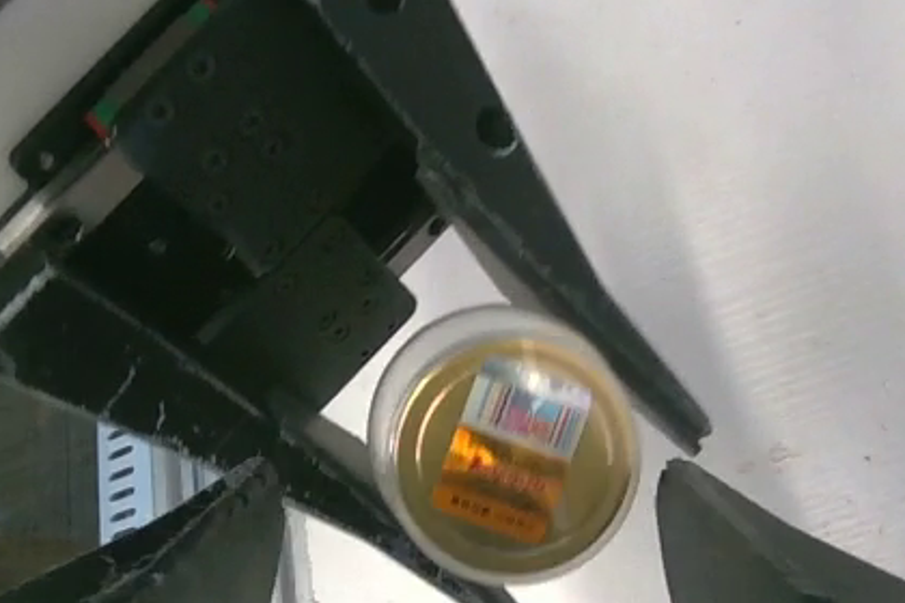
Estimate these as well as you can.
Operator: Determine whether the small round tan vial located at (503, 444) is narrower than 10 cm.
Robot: Yep.
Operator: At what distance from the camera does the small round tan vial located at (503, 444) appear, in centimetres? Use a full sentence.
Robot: The z-distance from the camera to the small round tan vial located at (503, 444) is 12.7 cm.
